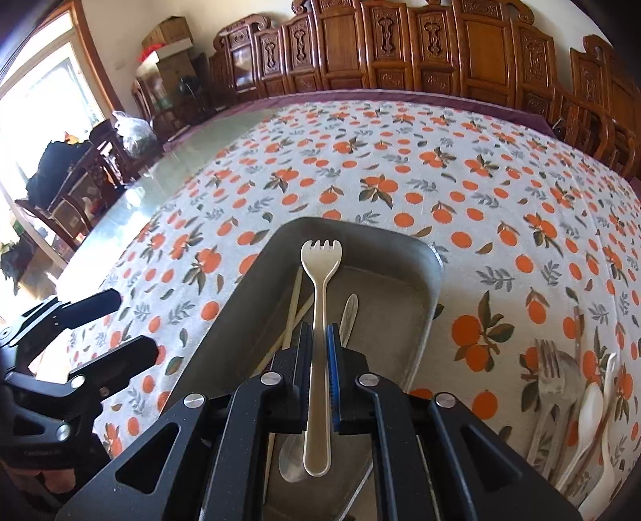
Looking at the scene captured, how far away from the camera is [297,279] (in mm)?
203

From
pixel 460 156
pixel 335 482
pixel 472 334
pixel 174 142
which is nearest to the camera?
pixel 335 482

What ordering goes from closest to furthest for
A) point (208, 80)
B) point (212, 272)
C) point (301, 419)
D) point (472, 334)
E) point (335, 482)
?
1. point (301, 419)
2. point (335, 482)
3. point (472, 334)
4. point (212, 272)
5. point (208, 80)

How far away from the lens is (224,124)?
2.131ft

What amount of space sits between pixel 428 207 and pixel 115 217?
678mm

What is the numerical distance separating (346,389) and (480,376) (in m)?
0.123

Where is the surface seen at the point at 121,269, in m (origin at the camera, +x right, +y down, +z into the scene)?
(-0.323, -0.002, 0.310)

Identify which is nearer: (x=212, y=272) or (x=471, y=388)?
(x=471, y=388)

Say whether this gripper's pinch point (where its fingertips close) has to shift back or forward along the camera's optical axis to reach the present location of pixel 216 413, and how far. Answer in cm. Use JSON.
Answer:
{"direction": "back", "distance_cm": 6.2}

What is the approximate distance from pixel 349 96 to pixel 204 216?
92.9 centimetres

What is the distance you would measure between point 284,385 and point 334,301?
4.78 inches

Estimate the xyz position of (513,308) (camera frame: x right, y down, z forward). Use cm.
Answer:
(15.9, 3.1, 15.5)

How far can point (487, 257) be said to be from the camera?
188 millimetres

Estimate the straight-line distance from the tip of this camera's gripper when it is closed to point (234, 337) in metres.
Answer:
0.070

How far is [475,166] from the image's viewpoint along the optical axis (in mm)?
268

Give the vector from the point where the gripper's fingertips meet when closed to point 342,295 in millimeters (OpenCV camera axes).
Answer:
(18, -17, 68)

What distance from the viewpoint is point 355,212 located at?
0.256m

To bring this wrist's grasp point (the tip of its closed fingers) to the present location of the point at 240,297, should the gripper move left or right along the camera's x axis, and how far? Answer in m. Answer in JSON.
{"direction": "left", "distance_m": 0.055}

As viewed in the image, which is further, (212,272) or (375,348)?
(212,272)

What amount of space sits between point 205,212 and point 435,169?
325 mm

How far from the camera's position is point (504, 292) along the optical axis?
0.540 ft

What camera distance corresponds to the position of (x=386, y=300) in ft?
0.610

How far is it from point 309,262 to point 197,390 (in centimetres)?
11.5

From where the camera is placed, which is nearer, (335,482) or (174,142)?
(335,482)

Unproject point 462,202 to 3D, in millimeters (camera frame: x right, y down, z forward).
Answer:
(159, -75, 233)

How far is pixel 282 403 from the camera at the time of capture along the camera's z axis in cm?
7.2

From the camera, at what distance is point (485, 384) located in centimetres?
13.0
